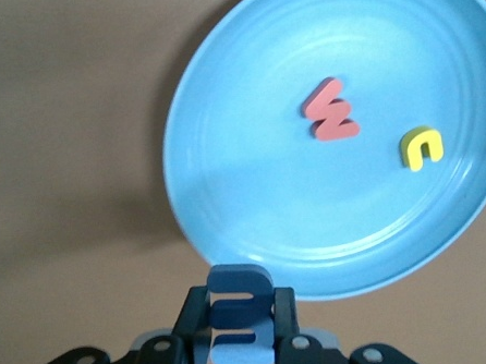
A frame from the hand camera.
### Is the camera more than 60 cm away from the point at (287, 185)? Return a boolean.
False

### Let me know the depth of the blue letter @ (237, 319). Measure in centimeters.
About 15.5 cm.

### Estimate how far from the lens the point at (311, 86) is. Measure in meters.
About 0.221 m.

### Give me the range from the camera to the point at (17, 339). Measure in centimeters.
About 27.5 cm.

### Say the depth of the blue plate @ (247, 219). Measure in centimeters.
About 25.2 cm.

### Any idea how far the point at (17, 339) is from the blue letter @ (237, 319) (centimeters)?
About 18.8 cm.

